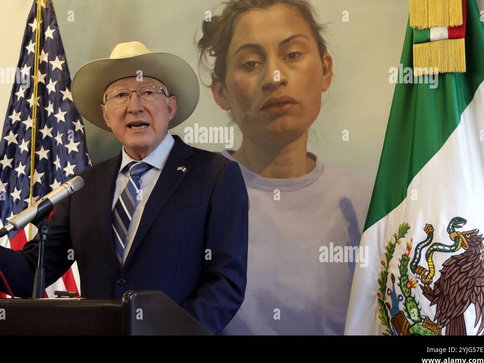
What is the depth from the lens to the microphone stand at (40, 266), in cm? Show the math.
Edges: (44, 219), (38, 298)
Physical span across the line of sight ≈ 20.4 cm
Span in the image = √((44 - 38)² + (298 - 219)²) = 79 px
Focal length ≈ 630 px
Distance from the camera = focal length × physical span / span in the image = 630 × 20.4 / 79 = 162.7 cm
